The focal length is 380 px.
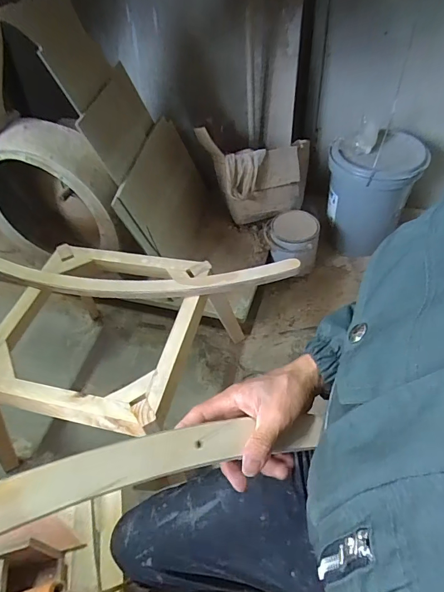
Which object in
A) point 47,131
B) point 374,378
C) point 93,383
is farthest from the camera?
point 93,383

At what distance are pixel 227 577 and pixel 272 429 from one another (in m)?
0.262

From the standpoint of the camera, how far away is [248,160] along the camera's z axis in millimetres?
1354

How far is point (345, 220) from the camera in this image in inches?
60.90

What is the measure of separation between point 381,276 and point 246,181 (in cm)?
119.8

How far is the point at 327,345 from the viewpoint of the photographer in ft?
1.414

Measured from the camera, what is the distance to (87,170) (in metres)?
1.051

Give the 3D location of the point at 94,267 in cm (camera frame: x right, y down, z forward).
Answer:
(-35.3, -7.8, 105.7)

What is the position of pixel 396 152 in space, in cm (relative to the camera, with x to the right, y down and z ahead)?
(64.5, -53.0, 141.0)

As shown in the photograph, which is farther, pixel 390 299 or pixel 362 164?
pixel 362 164

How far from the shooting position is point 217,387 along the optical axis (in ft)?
3.963

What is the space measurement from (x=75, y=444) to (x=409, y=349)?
104.3 cm

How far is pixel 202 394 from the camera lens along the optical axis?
1181 millimetres

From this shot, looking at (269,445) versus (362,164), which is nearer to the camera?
(269,445)

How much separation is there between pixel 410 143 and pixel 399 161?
0.173 metres

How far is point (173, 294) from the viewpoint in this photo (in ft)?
3.022

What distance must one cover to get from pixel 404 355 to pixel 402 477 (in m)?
0.064

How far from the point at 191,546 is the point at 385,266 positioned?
0.436 metres

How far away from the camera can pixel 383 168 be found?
1.310m

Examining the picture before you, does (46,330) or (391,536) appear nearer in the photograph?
(391,536)

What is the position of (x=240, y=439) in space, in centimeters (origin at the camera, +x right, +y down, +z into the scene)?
(1.9, 14.6, 38.8)

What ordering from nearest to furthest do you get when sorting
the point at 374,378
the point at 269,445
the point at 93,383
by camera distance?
the point at 374,378, the point at 269,445, the point at 93,383

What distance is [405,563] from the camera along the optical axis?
0.138 metres
